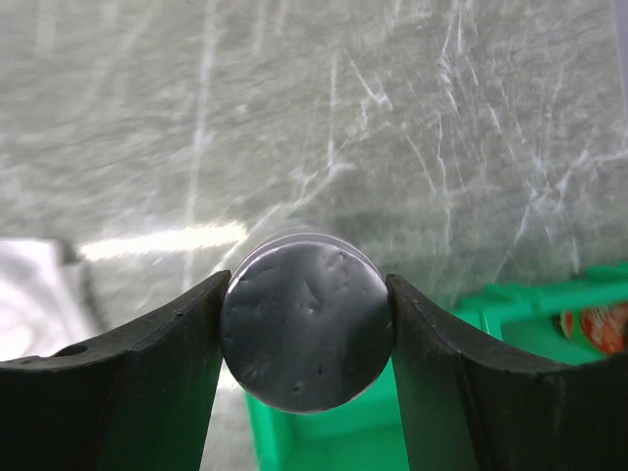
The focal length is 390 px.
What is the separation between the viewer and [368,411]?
337mm

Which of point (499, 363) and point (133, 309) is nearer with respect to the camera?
point (499, 363)

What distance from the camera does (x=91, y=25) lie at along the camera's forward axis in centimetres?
33.5

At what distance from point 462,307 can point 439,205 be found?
0.294 ft

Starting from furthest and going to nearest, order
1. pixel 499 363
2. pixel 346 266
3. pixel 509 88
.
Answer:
pixel 509 88 → pixel 346 266 → pixel 499 363

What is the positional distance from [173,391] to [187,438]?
19 mm

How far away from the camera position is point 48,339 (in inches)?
12.80

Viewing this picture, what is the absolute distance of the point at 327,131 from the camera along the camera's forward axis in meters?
0.332

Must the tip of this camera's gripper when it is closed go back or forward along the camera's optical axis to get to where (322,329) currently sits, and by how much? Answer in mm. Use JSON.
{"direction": "back", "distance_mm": 28}

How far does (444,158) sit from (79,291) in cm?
33.8

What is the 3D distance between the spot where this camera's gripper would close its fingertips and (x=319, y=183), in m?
0.194

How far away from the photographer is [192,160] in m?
0.336

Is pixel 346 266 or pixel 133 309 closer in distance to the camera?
pixel 346 266

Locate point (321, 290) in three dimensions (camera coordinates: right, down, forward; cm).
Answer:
(0.0, 1.8, 12.0)

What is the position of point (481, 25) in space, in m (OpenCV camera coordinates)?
(0.136, -0.178, 0.326)

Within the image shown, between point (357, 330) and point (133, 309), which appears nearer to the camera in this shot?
point (357, 330)

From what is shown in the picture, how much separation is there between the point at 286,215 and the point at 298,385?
0.735ft

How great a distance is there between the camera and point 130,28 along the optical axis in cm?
33.4

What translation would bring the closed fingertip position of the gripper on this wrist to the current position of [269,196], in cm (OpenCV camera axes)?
(-4.0, -5.0, 18.6)

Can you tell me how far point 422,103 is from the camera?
32.9 centimetres

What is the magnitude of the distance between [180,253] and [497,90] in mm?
309

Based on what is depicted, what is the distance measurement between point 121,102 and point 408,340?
0.338 metres

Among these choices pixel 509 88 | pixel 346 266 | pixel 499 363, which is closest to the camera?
pixel 499 363

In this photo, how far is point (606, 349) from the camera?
26.3cm

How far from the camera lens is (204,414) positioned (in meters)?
0.116

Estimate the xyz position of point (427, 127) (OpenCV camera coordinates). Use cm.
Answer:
(9.1, -9.1, 33.0)

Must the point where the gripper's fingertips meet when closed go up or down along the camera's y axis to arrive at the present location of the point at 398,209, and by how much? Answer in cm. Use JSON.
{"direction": "up", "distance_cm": 3.9}
